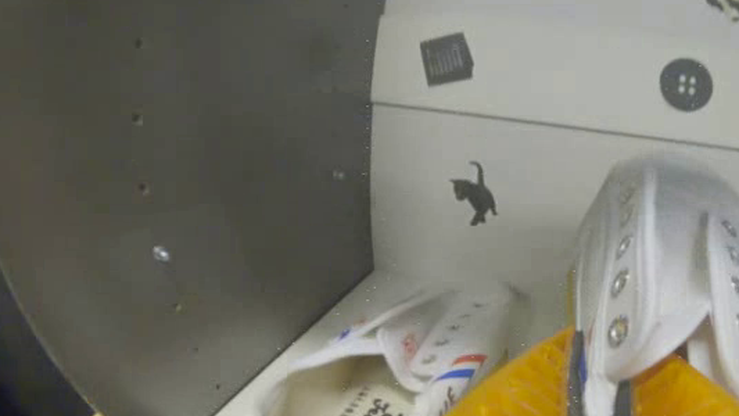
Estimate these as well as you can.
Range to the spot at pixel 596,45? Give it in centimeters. Roughly 24.6 centimeters
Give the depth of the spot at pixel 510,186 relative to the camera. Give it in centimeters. Roughly 30.6 centimeters
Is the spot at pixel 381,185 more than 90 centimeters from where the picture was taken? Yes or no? No
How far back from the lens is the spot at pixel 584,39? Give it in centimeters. Roughly 24.9 centimeters
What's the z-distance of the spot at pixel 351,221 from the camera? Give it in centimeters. Roughly 34.8 centimeters
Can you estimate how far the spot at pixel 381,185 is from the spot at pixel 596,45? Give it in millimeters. Roughly 201 millimeters
